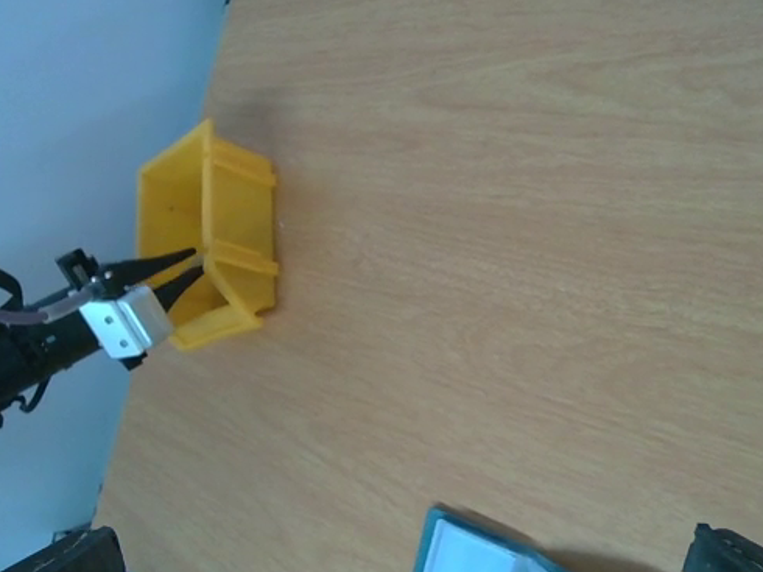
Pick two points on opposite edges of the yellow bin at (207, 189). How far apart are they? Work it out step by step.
Real size ~ 19.0 cm
Opposite edges: (203, 122), (211, 340)
Size in pixels = sqrt((211 - 203)**2 + (340 - 122)**2) = 218 px
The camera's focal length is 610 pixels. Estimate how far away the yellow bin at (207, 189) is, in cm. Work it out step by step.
Depth = focal length * real size / size in pixels = 610 * 19.0 / 218 = 53.2 cm
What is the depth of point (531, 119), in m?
0.411
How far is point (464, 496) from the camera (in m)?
0.404
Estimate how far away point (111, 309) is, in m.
0.428
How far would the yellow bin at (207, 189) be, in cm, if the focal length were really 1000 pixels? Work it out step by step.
Depth = focal length * real size / size in pixels = 1000 * 19.0 / 218 = 87.2 cm
